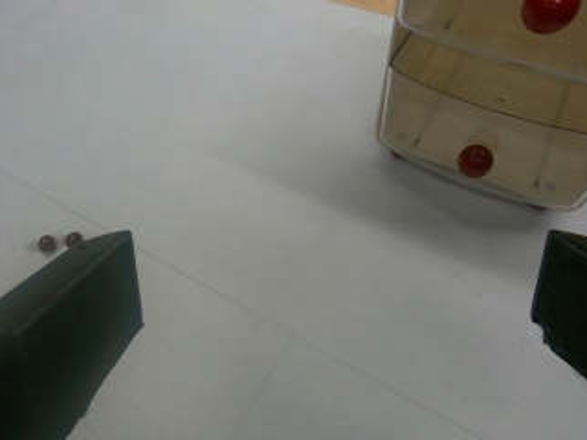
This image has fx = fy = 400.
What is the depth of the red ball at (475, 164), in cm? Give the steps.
Actual span ≈ 1.6 cm
Endpoints: (475, 145), (475, 176)
Span in the image = 176 - 145 = 31 px
Distance = focal length * actual span / span in the image = 400 * 1.6 / 31 = 20.6 cm
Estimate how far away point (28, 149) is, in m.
0.310
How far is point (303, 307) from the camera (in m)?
0.229
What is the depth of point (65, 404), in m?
0.064
